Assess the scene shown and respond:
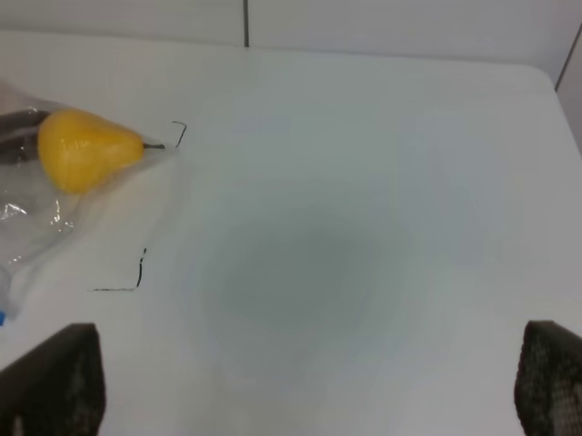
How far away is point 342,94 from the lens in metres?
0.640

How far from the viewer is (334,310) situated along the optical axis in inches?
17.08

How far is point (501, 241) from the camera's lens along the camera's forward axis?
1.580 ft

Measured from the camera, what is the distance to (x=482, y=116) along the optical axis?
60.4cm

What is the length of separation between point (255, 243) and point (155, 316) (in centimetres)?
10.7

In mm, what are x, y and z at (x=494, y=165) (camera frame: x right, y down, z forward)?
(204, -55, 549)

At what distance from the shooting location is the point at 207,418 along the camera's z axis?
14.70 inches

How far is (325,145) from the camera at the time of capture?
1.887ft

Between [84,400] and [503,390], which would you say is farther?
[503,390]

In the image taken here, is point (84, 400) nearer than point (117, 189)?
Yes

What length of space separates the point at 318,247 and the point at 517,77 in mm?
358

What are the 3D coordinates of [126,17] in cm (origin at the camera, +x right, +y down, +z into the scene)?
(-21.2, -26.7, 72.5)

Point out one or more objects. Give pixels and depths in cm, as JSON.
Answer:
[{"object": "pear", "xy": [82, 150], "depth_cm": 49.6}]

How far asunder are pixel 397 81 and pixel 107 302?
1.372 ft

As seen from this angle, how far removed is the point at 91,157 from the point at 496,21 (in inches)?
19.29

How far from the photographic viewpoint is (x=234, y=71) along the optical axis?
2.217 feet

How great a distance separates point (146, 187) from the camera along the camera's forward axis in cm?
53.4

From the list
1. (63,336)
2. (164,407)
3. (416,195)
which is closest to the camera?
(63,336)
